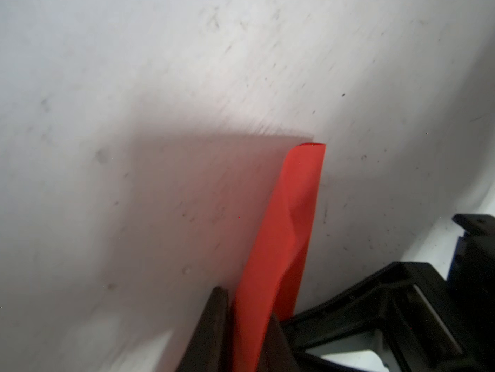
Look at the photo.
Query: Left or right of the claw is the red paper at 267,292?
Result: right
Query: As the gripper's camera sees it, which way, up or down, to aim at the red paper at 267,292?
Result: up
